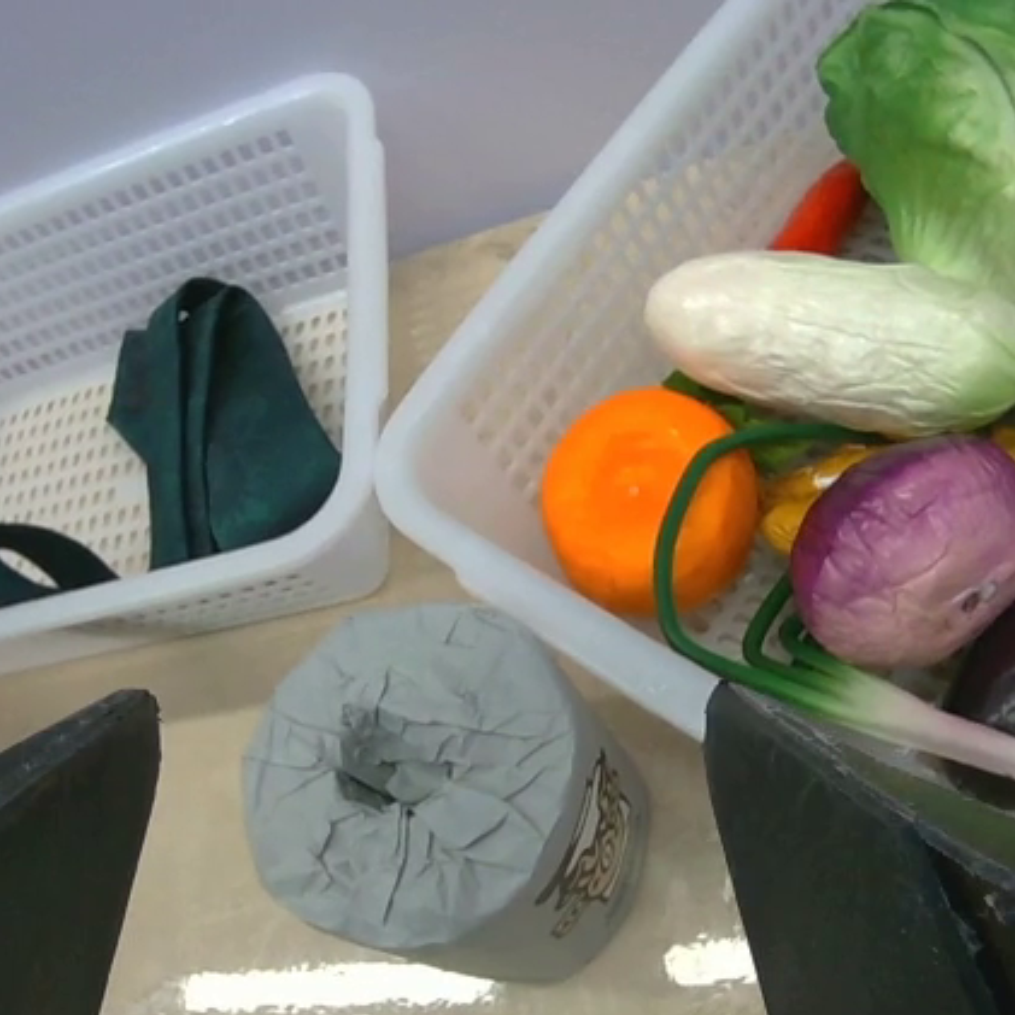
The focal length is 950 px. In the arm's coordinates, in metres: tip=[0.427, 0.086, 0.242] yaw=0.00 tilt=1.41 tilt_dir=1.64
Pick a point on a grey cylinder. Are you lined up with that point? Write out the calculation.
Grey cylinder: pixel (447, 813)
Spot straight below the gripper: (675, 939)
Error right in the image ~ -0.038 m
Error up in the image ~ 0.016 m
Image right, in the arm's axes = (cos(yaw), sin(yaw)) = (cos(0.00), sin(0.00)) = (1.000, 0.000)
Image up, in the arm's axes = (-sin(yaw), cos(yaw)) = (0.000, 1.000)
Move = error right * image right + error up * image up = -0.038 * (1.000, 0.000) + 0.016 * (0.000, 1.000) = (-0.038, 0.016) m
New position = tip + move = (0.427, 0.086) + (-0.038, 0.016) = (0.389, 0.102) m
Length of the move = sqrt((-0.038)**2 + 0.016**2) = 0.041 m
Lined up (within 0.02 m)? 0.041 >= 0.02, so no
